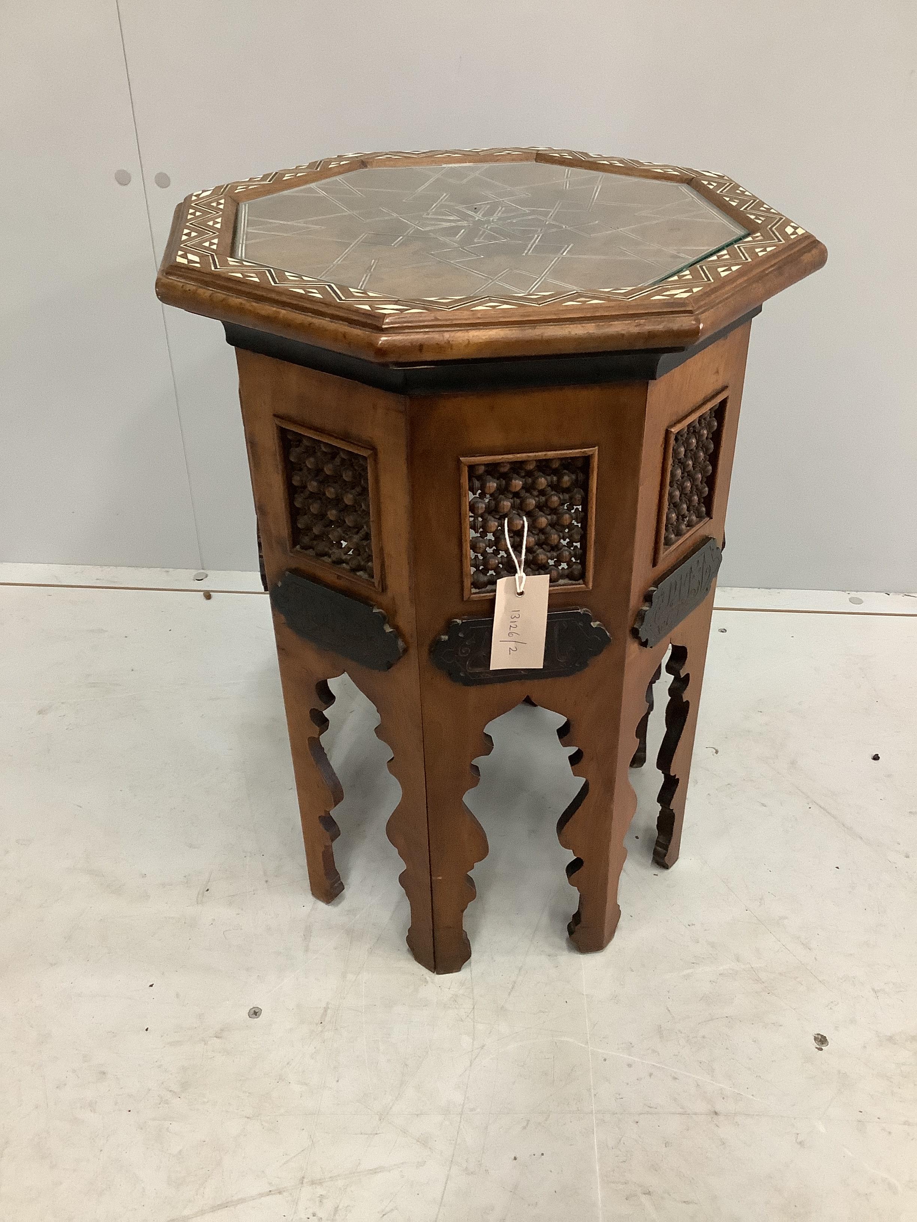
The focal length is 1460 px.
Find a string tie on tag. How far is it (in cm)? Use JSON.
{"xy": [514, 554], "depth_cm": 98.6}
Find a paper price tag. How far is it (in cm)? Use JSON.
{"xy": [520, 625], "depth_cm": 100.3}
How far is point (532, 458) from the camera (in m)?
0.954
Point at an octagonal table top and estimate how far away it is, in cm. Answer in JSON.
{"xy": [480, 252], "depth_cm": 102.5}
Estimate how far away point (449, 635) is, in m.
1.004
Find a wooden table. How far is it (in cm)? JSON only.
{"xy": [475, 443], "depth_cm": 94.3}
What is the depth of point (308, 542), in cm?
106.5
